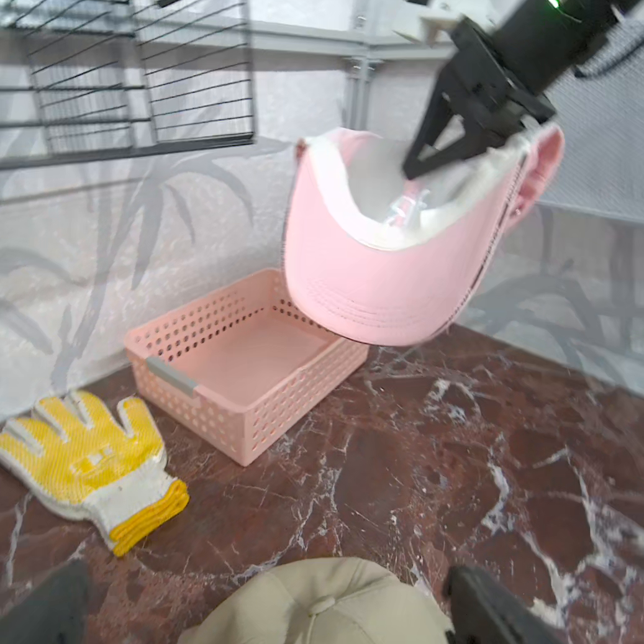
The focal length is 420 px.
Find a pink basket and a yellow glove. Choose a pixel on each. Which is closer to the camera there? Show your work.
Pink basket: at (236, 363), depth ≈ 60.0 cm
Yellow glove: at (90, 464), depth ≈ 43.4 cm
Compare the depths: 43.4 < 60.0
Closer to the camera: yellow glove
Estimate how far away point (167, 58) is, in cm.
52.3
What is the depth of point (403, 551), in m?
0.370
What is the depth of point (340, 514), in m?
0.402
